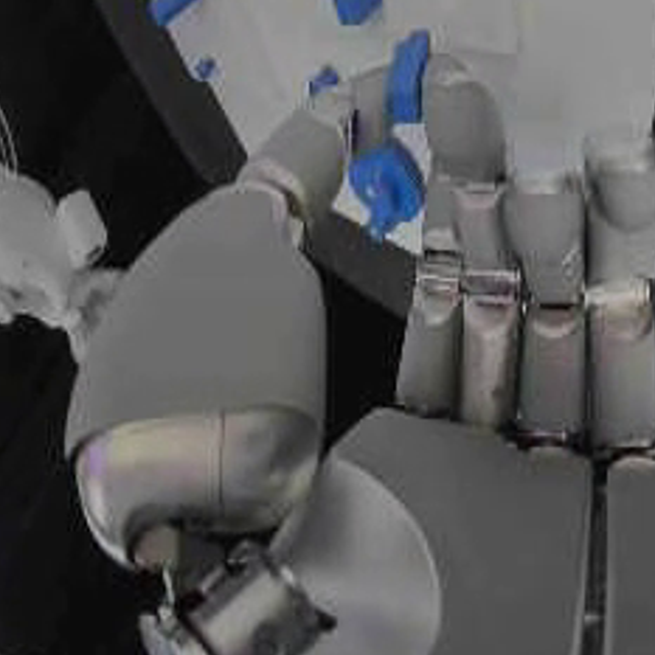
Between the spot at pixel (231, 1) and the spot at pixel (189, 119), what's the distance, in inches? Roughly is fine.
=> 14 inches
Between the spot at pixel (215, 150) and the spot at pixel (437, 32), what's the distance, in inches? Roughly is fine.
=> 19 inches
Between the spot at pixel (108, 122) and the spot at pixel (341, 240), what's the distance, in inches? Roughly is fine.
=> 22 inches
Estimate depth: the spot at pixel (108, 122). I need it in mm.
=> 650 millimetres
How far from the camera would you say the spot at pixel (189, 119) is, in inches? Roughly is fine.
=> 20 inches
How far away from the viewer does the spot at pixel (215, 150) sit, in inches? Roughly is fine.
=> 21 inches
